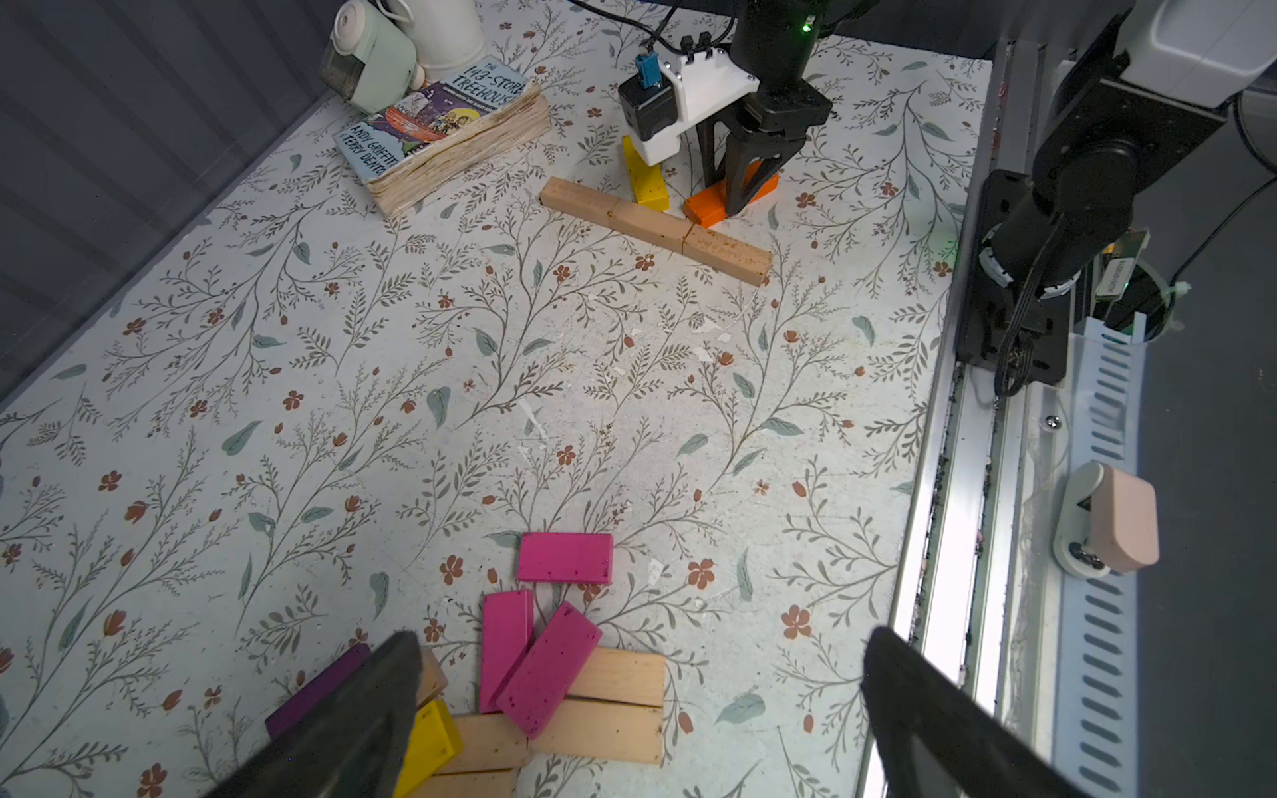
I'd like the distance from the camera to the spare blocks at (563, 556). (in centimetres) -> about 28.8 centimetres
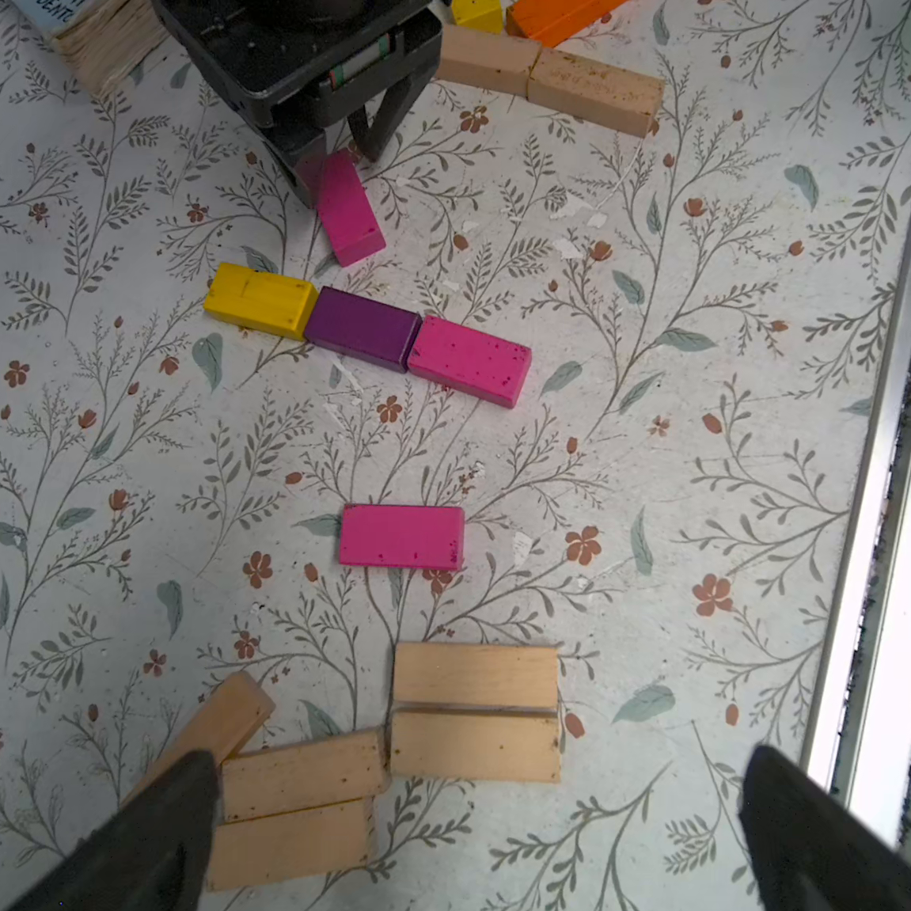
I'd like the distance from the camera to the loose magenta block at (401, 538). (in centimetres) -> about 25.8 centimetres
